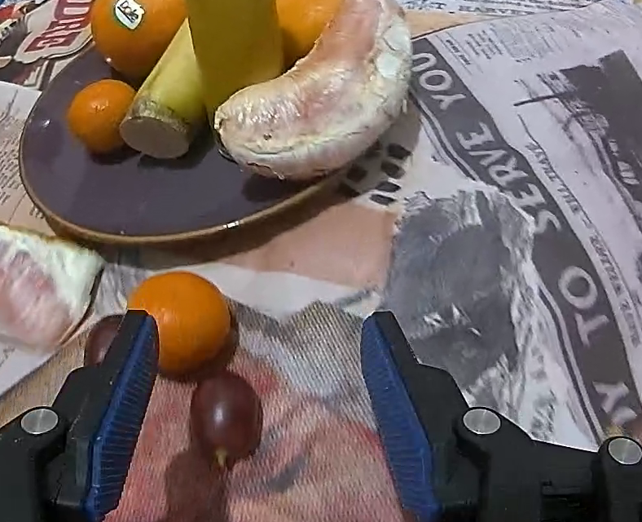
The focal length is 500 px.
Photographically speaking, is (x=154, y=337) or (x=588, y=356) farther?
(x=588, y=356)

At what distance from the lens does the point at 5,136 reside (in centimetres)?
25.1

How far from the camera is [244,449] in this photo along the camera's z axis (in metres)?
0.14

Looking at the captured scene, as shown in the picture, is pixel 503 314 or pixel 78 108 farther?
pixel 78 108

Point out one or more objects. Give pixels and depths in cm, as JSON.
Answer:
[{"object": "pomelo wedge", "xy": [320, 108], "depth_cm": 18.0}, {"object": "dark purple plate", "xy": [141, 205], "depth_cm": 20.7}, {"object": "newspaper-print cloth", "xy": [597, 120], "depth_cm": 21.2}]

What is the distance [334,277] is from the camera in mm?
177

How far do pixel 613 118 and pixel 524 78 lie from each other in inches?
2.00

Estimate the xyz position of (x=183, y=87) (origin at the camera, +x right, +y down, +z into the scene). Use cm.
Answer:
(-5.9, -7.5, 20.3)

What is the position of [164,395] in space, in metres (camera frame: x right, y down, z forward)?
(-0.050, 0.045, 0.156)

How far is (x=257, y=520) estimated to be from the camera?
13.0cm

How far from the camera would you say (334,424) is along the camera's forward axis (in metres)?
0.15

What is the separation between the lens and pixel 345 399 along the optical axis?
0.15 meters

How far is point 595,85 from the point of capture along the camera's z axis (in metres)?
0.23

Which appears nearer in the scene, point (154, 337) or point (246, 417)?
point (154, 337)

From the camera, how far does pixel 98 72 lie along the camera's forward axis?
0.870 ft

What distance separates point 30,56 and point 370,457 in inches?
12.94

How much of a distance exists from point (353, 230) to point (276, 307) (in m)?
0.04

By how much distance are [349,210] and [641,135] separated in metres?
0.16
